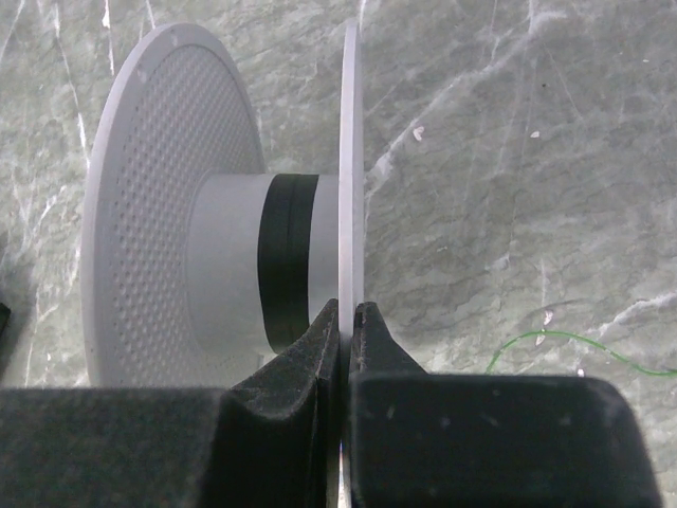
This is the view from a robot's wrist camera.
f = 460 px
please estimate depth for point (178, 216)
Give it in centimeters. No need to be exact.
16 centimeters.
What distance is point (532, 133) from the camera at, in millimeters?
286 millimeters.
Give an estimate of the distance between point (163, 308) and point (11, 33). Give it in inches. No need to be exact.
18 inches.
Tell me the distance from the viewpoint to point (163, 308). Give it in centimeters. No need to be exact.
15 centimeters.
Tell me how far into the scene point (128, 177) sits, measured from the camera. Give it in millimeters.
132 millimeters.
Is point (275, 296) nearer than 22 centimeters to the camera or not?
Yep.
